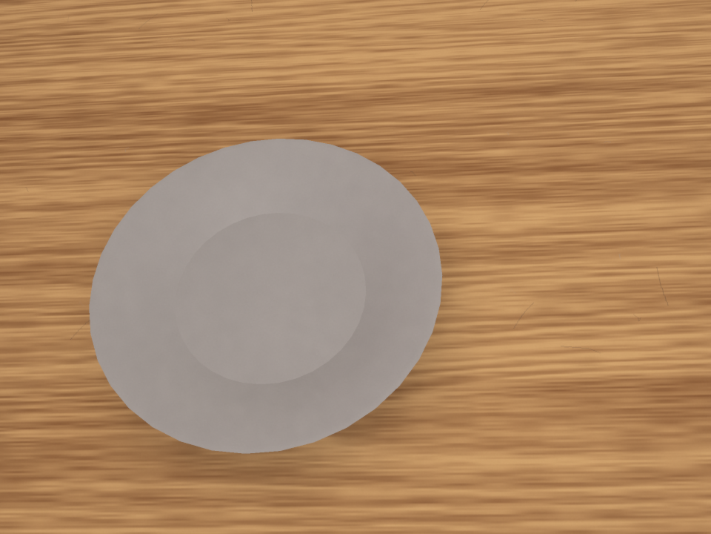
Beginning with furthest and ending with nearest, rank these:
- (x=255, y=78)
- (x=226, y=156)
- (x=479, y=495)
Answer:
(x=255, y=78), (x=226, y=156), (x=479, y=495)

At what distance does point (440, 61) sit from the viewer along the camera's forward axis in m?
0.442

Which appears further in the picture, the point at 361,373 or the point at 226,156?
the point at 226,156

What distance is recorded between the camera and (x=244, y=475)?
328mm

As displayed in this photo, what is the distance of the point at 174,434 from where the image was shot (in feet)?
1.048

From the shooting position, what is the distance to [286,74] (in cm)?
44.7

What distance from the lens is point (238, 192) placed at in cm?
39.3

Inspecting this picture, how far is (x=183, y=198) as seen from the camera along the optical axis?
0.389 meters

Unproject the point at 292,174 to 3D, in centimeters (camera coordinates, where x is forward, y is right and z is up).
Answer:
(39.3, -3.3, 4.9)

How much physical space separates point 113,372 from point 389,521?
14.0cm

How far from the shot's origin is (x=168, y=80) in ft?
1.485

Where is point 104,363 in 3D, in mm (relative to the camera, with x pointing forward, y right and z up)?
(339, -115, -44)

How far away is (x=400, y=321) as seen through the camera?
344mm

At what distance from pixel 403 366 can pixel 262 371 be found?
68 mm

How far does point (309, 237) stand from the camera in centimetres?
38.3

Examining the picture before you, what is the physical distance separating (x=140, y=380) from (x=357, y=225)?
130 mm

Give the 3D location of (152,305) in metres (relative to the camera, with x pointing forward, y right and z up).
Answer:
(0.365, -0.100, -0.019)

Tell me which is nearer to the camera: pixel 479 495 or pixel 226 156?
pixel 479 495

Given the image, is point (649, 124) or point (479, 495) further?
point (649, 124)

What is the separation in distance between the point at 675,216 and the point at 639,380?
0.307ft

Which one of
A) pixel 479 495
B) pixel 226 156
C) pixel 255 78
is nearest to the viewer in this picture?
pixel 479 495

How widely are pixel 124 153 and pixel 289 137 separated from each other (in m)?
0.096

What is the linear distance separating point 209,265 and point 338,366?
0.292 feet
